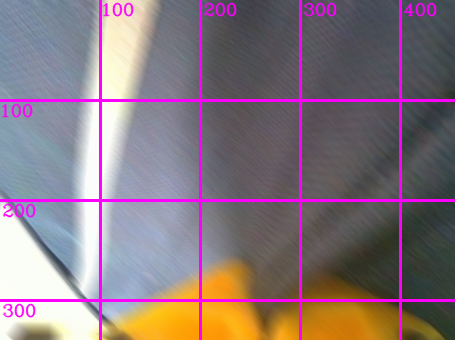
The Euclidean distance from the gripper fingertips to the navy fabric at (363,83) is 5.5 cm.
